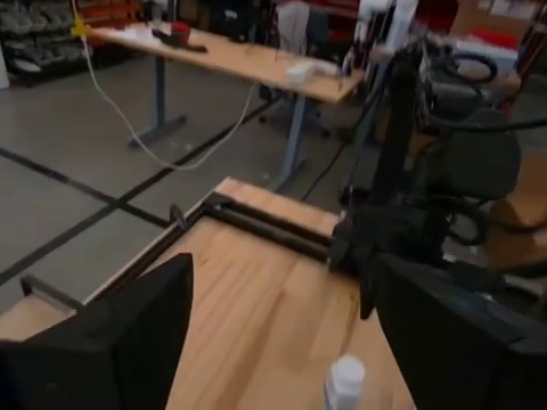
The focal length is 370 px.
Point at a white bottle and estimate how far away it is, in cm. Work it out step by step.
Position in the image: (343, 386)
Edges: (327, 380), (361, 386)
Size in the image = sqrt((361 - 327)^2 + (386 - 380)^2) = 35 px
Actual size ≈ 4.7 cm
Depth = focal length * actual size / size in the image = 370 * 4.7 / 35 = 49.7 cm
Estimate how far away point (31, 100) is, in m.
3.288
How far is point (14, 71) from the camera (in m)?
3.472
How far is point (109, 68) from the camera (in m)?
4.238
